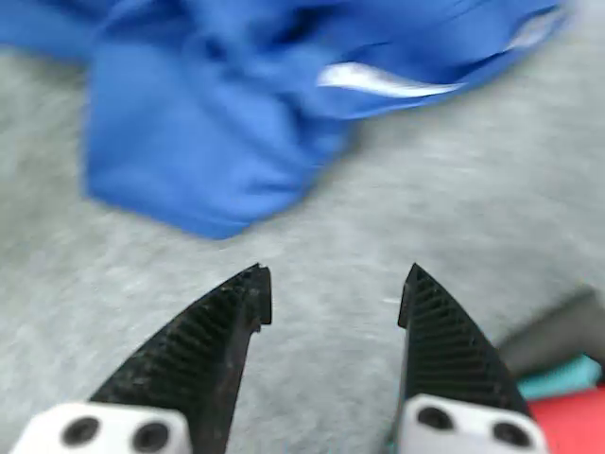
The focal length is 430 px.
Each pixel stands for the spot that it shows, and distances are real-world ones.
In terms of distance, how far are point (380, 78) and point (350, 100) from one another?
17mm

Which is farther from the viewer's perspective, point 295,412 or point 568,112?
point 295,412

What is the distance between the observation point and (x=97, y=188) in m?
0.212

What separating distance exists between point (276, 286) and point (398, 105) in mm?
112

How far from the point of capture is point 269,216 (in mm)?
222

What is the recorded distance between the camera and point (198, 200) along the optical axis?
0.710ft

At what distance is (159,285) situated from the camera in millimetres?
233

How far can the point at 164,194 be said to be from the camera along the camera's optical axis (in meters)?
0.215

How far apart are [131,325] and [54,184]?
0.086 m

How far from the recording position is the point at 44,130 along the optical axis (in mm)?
204

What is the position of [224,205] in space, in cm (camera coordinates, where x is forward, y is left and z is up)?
(21.8, 3.7, 0.8)

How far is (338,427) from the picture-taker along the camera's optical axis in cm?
26.9

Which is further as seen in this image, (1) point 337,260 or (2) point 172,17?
(1) point 337,260

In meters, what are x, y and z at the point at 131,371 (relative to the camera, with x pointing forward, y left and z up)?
(0.088, 0.034, -0.031)

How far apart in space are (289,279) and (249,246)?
0.029 metres

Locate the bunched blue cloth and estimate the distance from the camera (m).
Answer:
(209, 142), 0.208 m

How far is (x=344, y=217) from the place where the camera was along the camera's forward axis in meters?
0.223

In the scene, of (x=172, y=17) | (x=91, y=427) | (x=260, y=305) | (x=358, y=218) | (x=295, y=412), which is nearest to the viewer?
(x=91, y=427)
